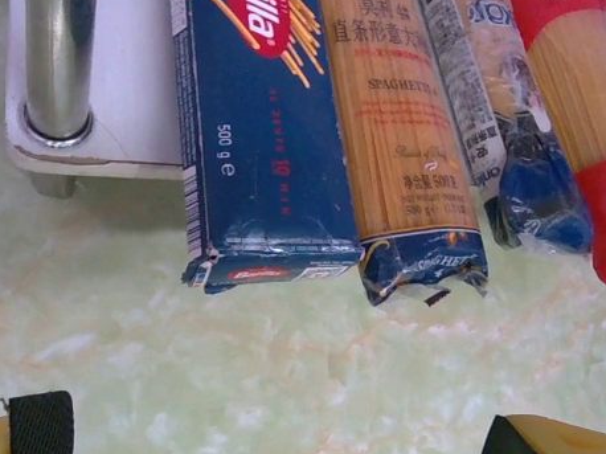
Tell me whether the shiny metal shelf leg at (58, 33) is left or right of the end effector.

Easy: left.

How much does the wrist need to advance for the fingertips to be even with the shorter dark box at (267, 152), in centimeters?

13.8cm.

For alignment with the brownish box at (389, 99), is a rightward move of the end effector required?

Yes

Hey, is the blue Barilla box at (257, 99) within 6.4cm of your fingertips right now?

No

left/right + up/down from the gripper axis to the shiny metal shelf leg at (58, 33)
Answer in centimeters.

Go 7.0cm to the left and 5.1cm up.

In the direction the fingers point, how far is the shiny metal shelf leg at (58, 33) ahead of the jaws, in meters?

0.104m ahead.

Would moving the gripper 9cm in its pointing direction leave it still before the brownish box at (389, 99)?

Yes

